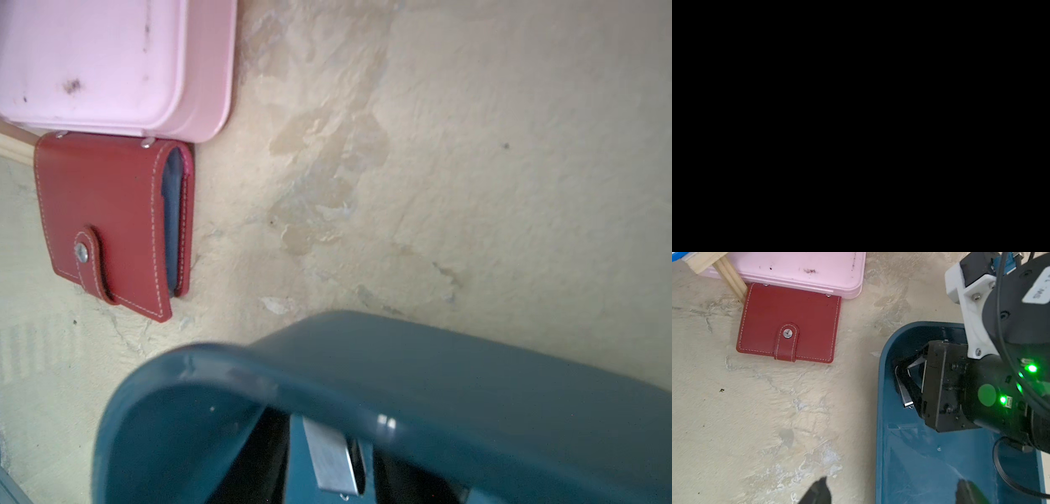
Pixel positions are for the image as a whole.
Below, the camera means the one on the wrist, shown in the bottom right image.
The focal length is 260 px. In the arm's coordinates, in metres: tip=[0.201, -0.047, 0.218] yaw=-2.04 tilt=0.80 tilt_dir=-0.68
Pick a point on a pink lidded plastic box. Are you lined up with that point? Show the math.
Pink lidded plastic box: pixel (805, 253)
Going straight down, the gripper lands at: (858, 455)
Offset right in the image: about -0.073 m
Offset up in the image: about 0.210 m
Image right, in the arm's axes = (cos(yaw), sin(yaw)) = (cos(-2.04), sin(-2.04)) = (-0.452, -0.892)
Image up, in the arm's axes = (-sin(yaw), cos(yaw)) = (0.892, -0.452)
Move = offset right * image right + offset up * image up = -0.073 * (-0.452, -0.892) + 0.210 * (0.892, -0.452) = (0.220, -0.030) m
Target = tip + move = (0.201, -0.047) + (0.220, -0.030) = (0.421, -0.077) m
Length of the move = sqrt(0.220^2 + (-0.030)^2) = 0.222 m
Lined up (within 0.02 m)? 0.222 >= 0.02, so no
